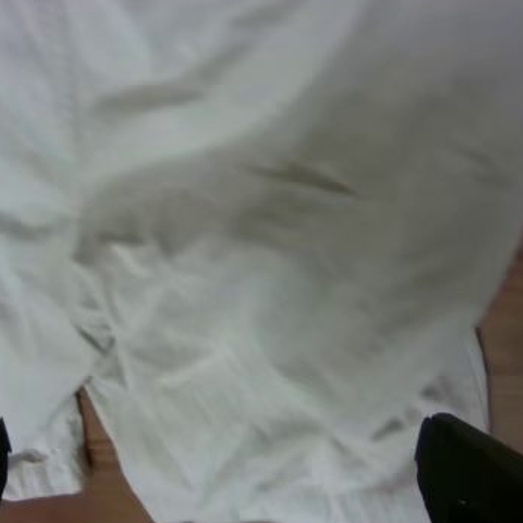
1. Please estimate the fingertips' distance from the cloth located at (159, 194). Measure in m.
0.216
